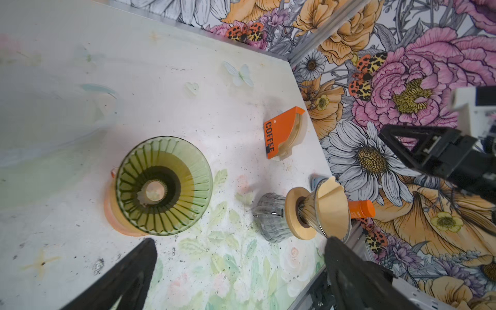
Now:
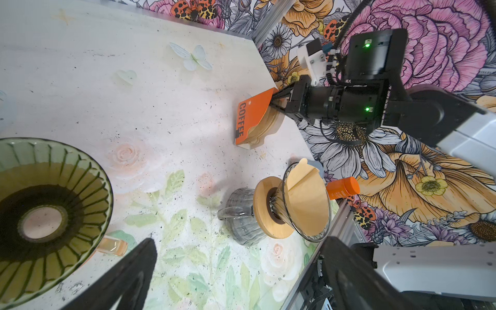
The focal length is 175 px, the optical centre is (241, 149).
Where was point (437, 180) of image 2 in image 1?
[453, 217]
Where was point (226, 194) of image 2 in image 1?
[257, 195]
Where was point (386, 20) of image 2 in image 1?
[418, 62]
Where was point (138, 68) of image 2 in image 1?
[200, 81]
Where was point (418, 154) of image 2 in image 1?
[437, 189]
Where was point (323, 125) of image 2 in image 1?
[345, 148]
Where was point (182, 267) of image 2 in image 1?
[221, 247]
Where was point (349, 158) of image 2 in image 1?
[367, 183]
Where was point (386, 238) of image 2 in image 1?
[395, 265]
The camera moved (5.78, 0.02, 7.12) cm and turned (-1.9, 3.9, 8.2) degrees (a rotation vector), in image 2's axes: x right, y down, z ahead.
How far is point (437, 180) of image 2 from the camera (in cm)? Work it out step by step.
Same point in image 1: (453, 217)
Lens distortion: small
With the camera's turn undone = (453, 217) rotated by (1.9, -3.9, -8.2) degrees = (430, 178)
Disparity in x = 430 - 437 = -7 px, too small to triangulate
Estimated depth ≈ 50.4 cm
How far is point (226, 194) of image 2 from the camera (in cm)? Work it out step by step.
Same point in image 1: (257, 195)
Lens distortion: small
With the camera's turn undone = (257, 195) rotated by (1.9, -3.9, -8.2) degrees = (251, 187)
Disparity in x = 251 - 226 = 25 px
Pixels from centre = 251 - 241 = 10 px
Depth = (focal length × move right - pixels from centre × move ahead) / disparity = (175 × 5.78 - 10 × 7.12) / 25 = (1011.5 - 71.2) / 25 = 940.3 / 25 = 37.6 cm
